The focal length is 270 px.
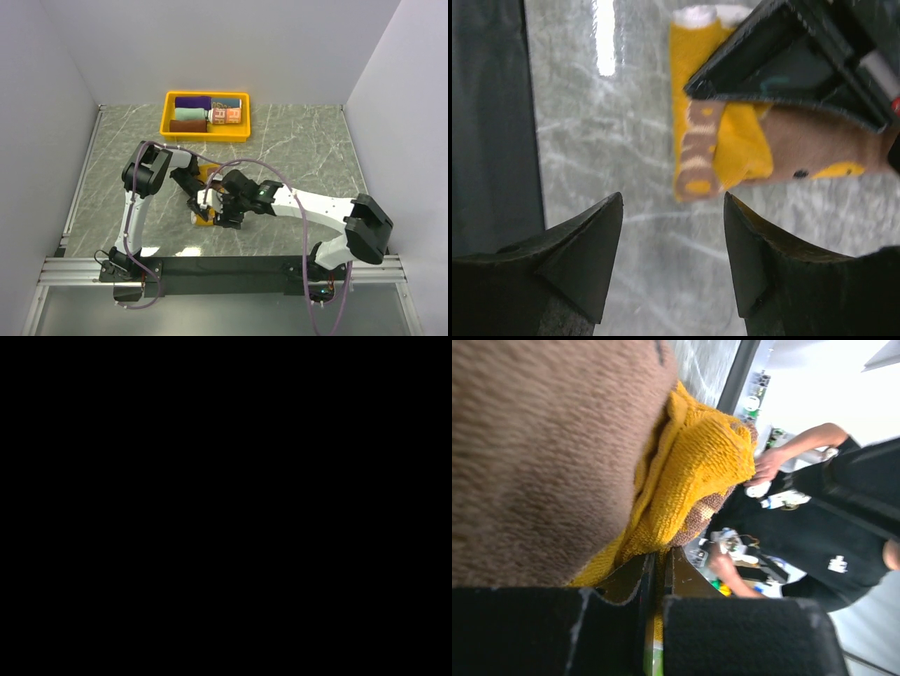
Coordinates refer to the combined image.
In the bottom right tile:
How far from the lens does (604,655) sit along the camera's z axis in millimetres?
43

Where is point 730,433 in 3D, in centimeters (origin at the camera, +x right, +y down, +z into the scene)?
(2.0, -2.7, 9.7)

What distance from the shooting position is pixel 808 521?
89.9cm

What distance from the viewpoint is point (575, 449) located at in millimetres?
61

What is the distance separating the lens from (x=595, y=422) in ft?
0.206

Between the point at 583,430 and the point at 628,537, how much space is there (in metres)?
0.057

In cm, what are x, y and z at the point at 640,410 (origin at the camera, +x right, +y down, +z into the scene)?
(-1.0, -2.8, 7.6)

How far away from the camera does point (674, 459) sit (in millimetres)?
99

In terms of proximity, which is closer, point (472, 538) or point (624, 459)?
point (472, 538)

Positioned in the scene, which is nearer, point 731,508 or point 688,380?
point 688,380

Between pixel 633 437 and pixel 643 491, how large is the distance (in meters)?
0.028

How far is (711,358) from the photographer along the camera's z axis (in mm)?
177

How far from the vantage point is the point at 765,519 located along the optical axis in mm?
967

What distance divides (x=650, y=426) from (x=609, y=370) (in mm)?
26

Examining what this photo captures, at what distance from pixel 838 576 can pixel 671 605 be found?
102.8cm

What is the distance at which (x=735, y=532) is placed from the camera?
1008 mm

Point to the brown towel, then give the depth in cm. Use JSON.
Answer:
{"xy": [550, 445], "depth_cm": 5.6}

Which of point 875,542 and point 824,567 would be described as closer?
point 875,542
